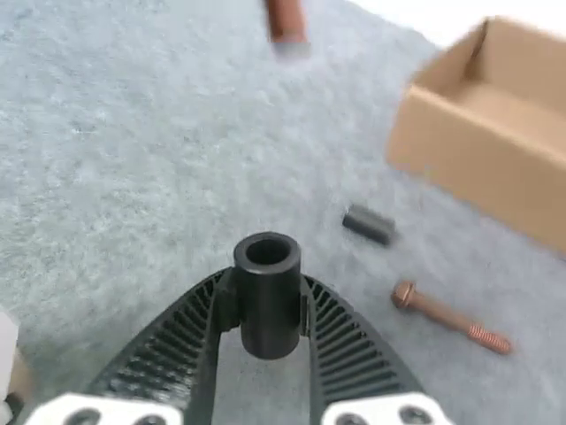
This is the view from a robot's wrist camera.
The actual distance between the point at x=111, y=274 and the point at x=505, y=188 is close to 28 cm.
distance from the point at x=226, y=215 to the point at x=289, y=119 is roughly 13 cm
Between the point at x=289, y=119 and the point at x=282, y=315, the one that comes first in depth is the point at x=282, y=315.
